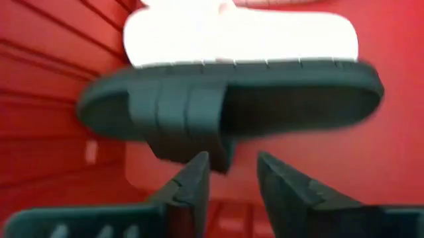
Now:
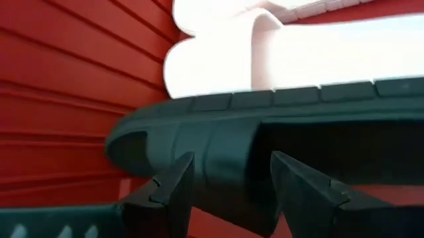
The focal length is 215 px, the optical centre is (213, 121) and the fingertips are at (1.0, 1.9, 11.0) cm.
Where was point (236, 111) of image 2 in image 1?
[208, 74]
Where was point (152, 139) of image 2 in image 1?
[134, 98]
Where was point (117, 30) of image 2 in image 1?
out of view
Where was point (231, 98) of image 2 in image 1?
[202, 67]
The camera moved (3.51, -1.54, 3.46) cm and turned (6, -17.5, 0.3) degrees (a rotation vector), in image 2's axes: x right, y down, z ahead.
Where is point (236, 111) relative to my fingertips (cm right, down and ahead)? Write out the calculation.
In image 1: (208, 74)
Lens distortion: small
With the camera's turn undone = (208, 74) rotated by (-6, 17.5, -0.3) degrees = (275, 96)
Parallax in x = 275 - 236 = 39 px
Pixels from centre = 275 - 213 = 62 px
Depth = (focal length * move right - pixels from centre * move ahead) / parallax = (215 * 3.51 - 62 * 3.46) / 39 = (754.65 - 214.52) / 39 = 540.13 / 39 = 13.8 cm
Right of the camera = (x - centre x) * depth / focal length = (236 - 213) * 13.8 / 215 = 1.5 cm
Down from the camera = (y - centre y) * depth / focal length = (111 - 121) * 13.8 / 215 = -0.6 cm
From the fingertips = (right, down, depth) - fingertips = (1.5, -0.6, 13.8) - (1.0, 1.9, 11.0) = (0.5, -2.5, 2.8) cm
Would the fingertips close on that exact spot? no
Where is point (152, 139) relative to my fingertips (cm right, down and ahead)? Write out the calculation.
In image 1: (134, 98)
Lens distortion: small
With the camera's turn undone = (134, 98) rotated by (-6, 17.5, -0.3) degrees = (203, 122)
Parallax in x = 203 - 152 = 51 px
Pixels from centre = 203 - 213 = -10 px
Depth = (focal length * move right - pixels from centre * move ahead) / parallax = (215 * 3.51 - (-10) * 3.46) / 51 = (754.65 - (-34.6)) / 51 = 789.25 / 51 = 15.5 cm
Right of the camera = (x - centre x) * depth / focal length = (152 - 213) * 15.5 / 215 = -4.4 cm
Down from the camera = (y - centre y) * depth / focal length = (139 - 121) * 15.5 / 215 = 1.3 cm
From the fingertips = (right, down, depth) - fingertips = (-4.4, 1.3, 15.5) - (1.0, 1.9, 11.0) = (-5.4, -0.6, 4.5) cm
Would the fingertips close on that exact spot? no
